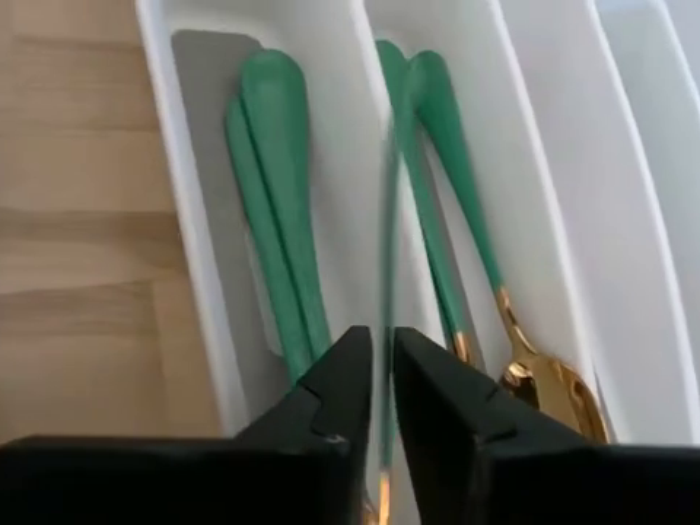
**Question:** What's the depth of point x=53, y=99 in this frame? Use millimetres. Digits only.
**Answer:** 134

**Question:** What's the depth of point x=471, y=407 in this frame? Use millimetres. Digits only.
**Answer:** 67

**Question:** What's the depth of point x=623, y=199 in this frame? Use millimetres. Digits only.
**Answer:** 199

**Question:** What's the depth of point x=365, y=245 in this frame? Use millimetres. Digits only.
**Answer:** 137

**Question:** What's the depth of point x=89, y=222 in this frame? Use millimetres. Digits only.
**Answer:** 131

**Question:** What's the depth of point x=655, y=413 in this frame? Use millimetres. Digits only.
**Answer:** 193

